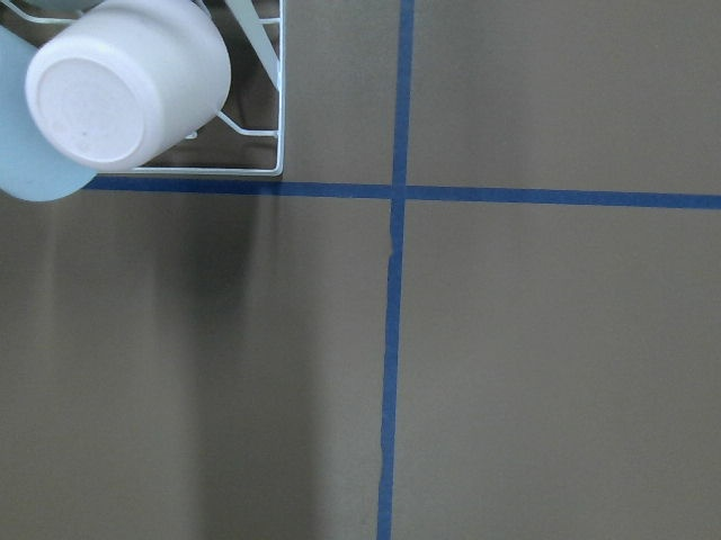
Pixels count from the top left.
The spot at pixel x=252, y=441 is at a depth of 371 mm.
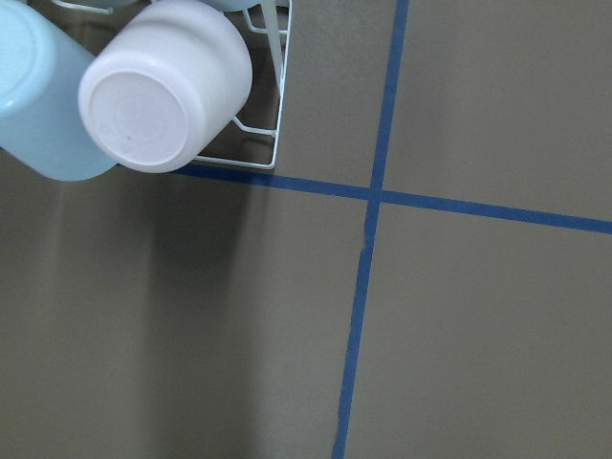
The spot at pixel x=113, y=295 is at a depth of 353 mm.
